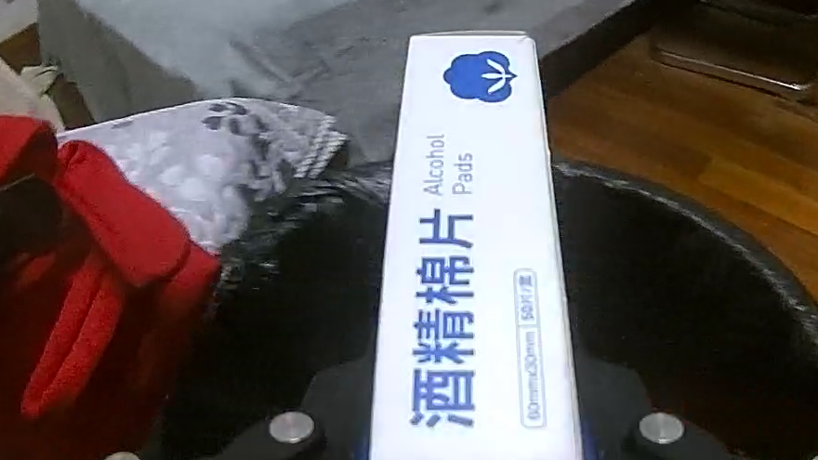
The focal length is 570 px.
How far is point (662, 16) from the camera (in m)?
1.64
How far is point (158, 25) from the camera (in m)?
0.79
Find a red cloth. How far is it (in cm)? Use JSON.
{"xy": [62, 364], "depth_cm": 10.7}
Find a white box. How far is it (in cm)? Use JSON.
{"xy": [475, 381], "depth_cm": 8.1}
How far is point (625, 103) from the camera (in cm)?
131.5
